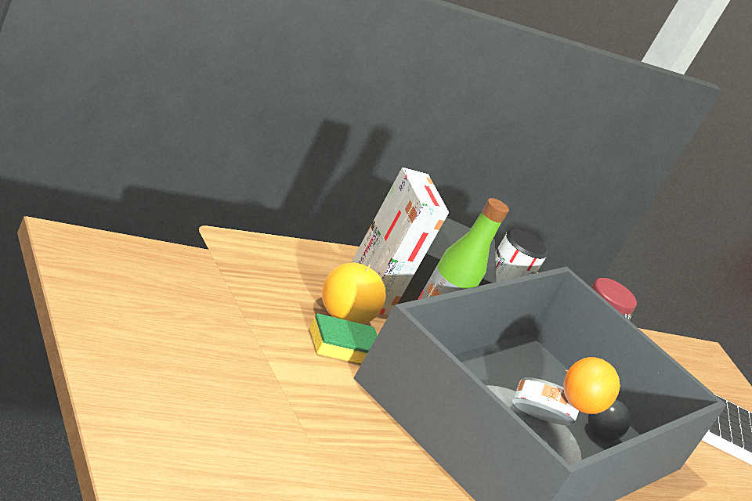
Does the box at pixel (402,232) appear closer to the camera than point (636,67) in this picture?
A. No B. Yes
B
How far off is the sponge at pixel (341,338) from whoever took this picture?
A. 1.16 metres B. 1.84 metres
B
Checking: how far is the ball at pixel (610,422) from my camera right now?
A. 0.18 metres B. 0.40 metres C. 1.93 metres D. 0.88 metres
C
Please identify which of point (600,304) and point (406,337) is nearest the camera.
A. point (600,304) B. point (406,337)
B
